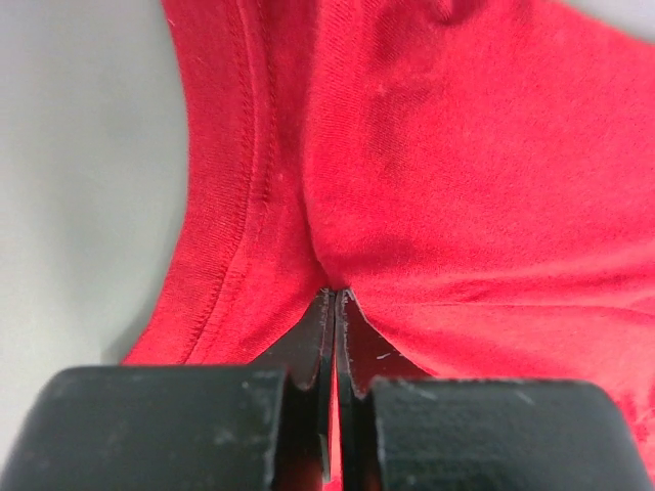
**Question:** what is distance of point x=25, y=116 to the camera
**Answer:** 111 mm.

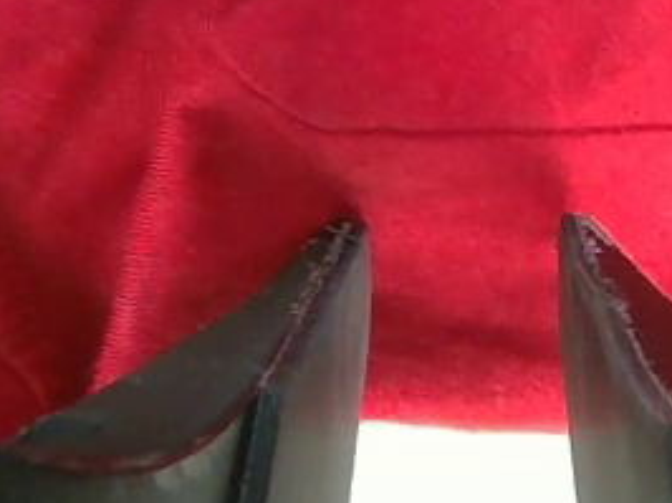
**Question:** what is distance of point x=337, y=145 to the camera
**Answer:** 131 mm.

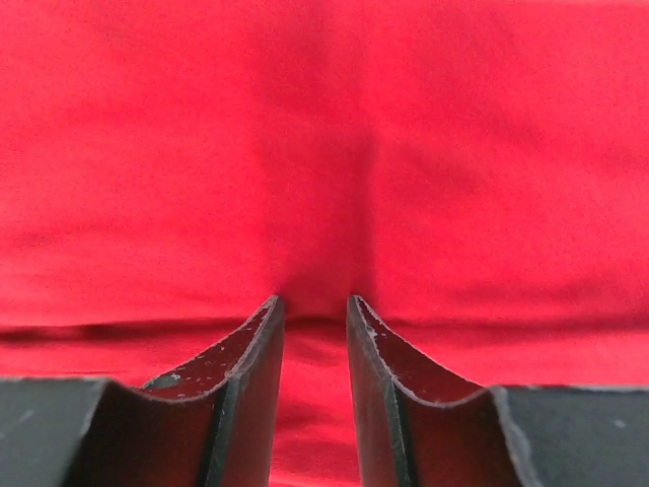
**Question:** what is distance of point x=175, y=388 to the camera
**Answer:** 67 mm.

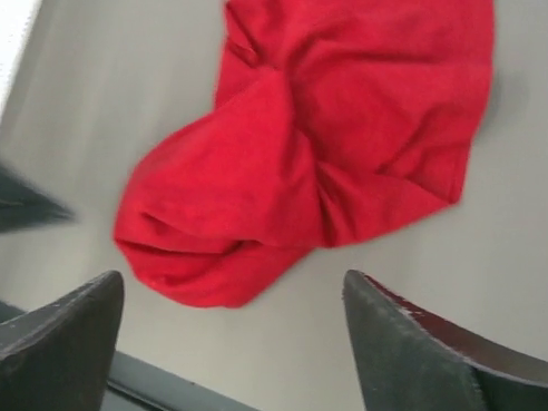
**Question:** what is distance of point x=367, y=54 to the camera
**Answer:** 379 mm.

